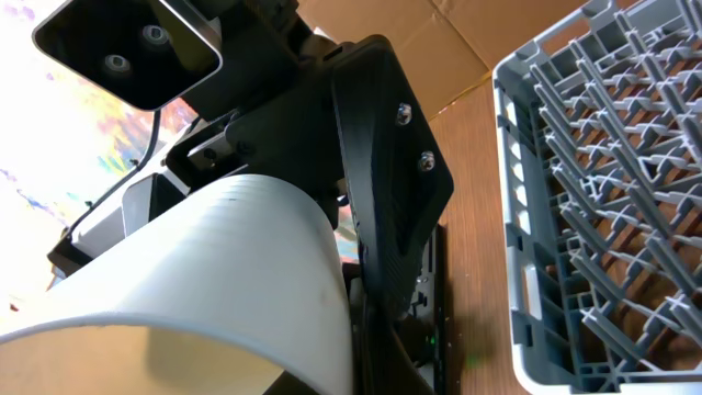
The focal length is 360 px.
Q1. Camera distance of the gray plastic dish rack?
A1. 364 mm

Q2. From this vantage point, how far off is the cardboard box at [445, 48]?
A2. 761 mm

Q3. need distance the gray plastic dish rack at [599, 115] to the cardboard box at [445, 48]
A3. 463 mm

